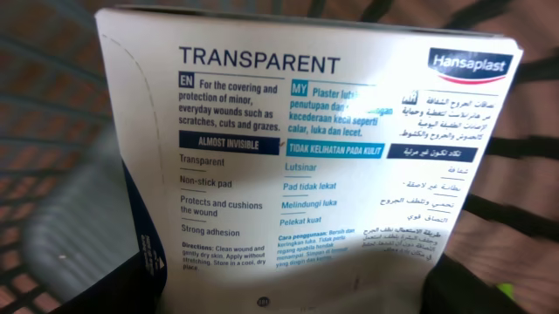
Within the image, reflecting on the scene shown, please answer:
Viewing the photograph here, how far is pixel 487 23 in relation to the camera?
1.029 ft

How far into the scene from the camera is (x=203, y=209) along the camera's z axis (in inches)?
2.61

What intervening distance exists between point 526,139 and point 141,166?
40.7cm

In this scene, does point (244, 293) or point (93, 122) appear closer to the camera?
point (244, 293)

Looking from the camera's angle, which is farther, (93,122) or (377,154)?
(93,122)

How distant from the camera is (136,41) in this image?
5.5 centimetres

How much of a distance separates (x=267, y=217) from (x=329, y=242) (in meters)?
0.017

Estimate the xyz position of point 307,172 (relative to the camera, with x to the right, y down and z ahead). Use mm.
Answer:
(6, 3, 64)

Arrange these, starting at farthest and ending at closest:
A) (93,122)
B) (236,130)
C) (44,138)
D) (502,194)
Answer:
(502,194)
(93,122)
(44,138)
(236,130)

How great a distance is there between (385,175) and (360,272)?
28mm

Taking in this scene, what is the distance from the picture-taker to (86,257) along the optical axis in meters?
0.302

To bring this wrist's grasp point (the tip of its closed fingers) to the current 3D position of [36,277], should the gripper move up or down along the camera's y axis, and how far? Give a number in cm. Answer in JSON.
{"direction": "down", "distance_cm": 9.1}

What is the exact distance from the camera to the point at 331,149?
0.204ft

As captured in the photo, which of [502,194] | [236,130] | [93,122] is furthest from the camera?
[502,194]

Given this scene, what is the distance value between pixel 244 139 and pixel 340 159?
22mm

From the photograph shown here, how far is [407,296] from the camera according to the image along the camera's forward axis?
0.074 meters

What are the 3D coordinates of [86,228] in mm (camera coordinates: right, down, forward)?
(-207, 76, 299)

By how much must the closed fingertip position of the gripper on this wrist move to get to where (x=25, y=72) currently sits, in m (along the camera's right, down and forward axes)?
(-0.159, -0.087, 0.081)

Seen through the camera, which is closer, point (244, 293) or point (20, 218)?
point (244, 293)

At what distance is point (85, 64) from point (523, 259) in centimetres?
48.8

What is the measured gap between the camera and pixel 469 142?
63mm

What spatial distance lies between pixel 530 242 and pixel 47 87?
499mm

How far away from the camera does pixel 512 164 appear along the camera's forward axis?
32.4 centimetres

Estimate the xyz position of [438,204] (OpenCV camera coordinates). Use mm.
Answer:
(38, 11, 68)

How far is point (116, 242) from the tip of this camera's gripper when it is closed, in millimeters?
276

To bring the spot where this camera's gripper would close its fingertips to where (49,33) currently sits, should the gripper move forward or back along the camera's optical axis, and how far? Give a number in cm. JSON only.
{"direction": "forward", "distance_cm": 7.7}

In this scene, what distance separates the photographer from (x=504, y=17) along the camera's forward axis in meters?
0.313
